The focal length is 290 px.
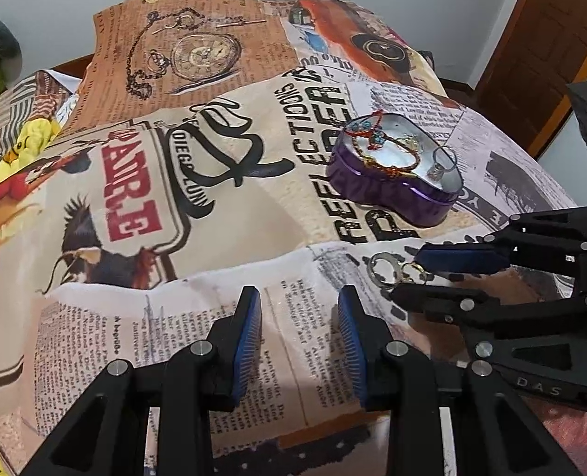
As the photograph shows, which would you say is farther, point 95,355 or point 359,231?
point 359,231

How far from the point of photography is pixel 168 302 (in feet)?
0.480

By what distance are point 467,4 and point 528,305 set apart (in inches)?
82.71

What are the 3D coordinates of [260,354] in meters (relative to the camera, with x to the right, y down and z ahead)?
(-0.017, 0.057, 0.132)

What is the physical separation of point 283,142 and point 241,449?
0.700ft

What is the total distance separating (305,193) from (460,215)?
13.3 centimetres

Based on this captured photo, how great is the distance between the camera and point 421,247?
170 mm

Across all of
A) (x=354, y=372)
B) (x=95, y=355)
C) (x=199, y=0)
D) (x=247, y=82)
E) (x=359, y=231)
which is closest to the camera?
(x=354, y=372)

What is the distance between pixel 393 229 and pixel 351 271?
2.18 inches

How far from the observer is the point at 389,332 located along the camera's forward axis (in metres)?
0.091

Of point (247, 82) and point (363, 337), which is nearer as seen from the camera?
point (363, 337)

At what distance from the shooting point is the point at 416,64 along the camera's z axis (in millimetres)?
575

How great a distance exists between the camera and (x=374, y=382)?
7.1cm

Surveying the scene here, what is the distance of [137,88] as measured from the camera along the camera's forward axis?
14.82 inches

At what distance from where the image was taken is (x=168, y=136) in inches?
8.48

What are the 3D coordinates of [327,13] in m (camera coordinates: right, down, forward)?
(0.087, -0.593, 0.581)

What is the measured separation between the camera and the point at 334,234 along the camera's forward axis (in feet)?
0.551

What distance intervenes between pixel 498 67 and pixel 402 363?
2.326 meters

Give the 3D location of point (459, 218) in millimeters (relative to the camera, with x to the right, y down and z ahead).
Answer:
(135, -14, 205)

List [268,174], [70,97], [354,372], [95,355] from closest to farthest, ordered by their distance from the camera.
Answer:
[354,372] < [95,355] < [268,174] < [70,97]

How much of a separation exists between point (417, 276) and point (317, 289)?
6.6cm

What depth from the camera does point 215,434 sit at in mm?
111

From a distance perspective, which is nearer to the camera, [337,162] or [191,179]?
[337,162]
